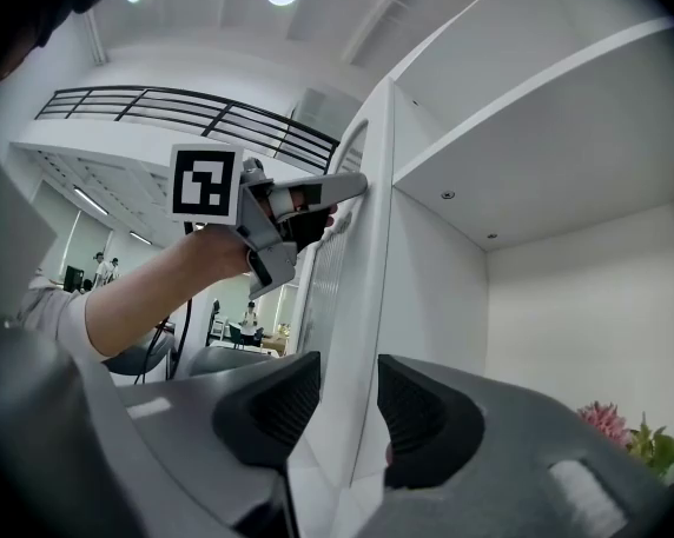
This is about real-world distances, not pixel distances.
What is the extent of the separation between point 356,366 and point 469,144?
0.209 meters

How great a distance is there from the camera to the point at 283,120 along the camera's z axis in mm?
1904

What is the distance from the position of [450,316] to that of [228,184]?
26.2 cm

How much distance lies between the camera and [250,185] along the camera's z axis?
128 millimetres

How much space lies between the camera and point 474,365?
0.661ft

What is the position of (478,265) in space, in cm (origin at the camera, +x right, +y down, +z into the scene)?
(23.1, -0.6, 24.1)

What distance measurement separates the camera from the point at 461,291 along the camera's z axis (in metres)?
0.206

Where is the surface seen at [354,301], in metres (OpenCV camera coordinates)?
(0.016, 0.031, 0.163)

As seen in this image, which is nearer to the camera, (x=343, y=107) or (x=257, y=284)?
(x=257, y=284)

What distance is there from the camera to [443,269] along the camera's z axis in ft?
0.640

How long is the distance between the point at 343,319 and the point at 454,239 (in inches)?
7.33

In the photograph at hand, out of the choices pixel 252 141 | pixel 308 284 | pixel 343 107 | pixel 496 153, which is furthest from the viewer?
pixel 343 107

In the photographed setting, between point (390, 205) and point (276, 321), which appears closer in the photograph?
point (390, 205)

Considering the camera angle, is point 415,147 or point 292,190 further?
point 415,147

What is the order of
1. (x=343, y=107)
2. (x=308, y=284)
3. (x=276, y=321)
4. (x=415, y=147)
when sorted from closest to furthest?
(x=415, y=147) → (x=308, y=284) → (x=343, y=107) → (x=276, y=321)

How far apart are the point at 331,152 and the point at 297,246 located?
2.406m

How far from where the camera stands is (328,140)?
2097 mm

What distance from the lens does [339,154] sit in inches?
16.76

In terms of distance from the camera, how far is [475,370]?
202 mm

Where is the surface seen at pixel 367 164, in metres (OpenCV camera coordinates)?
(0.040, -0.144, 0.221)

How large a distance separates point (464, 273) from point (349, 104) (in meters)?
3.609

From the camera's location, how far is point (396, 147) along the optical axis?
0.654 ft

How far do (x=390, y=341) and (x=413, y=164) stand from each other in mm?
173
